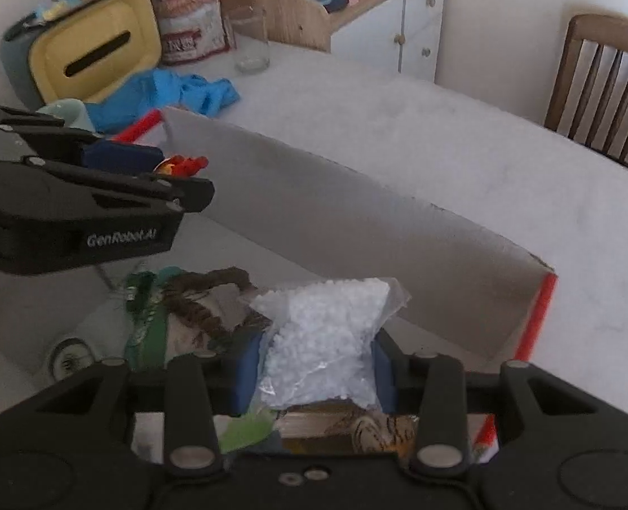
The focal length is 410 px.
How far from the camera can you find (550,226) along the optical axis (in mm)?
333

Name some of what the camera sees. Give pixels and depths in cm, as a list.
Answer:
- box (355, 204): 23.8 cm

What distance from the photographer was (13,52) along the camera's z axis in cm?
36.5

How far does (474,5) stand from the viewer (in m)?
0.889

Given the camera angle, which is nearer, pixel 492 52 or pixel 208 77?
pixel 208 77

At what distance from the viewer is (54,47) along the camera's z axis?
36.3 centimetres

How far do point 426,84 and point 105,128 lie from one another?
0.387 m

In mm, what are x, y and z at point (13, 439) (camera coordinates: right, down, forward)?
(-50, 31, 52)

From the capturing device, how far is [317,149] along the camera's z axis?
0.406 meters

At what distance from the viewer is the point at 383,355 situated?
117mm

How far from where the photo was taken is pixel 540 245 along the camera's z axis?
32.3 cm

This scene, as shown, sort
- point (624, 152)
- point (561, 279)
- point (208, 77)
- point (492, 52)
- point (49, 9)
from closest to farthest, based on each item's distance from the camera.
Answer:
point (561, 279)
point (49, 9)
point (208, 77)
point (624, 152)
point (492, 52)

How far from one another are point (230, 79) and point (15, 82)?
29.5cm

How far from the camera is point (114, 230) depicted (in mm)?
127

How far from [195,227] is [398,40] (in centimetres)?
62.3

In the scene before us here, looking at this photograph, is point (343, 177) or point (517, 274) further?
point (343, 177)

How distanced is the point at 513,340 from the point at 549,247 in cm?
16.5

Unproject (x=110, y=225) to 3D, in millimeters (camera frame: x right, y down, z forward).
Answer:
(-65, -9, 124)
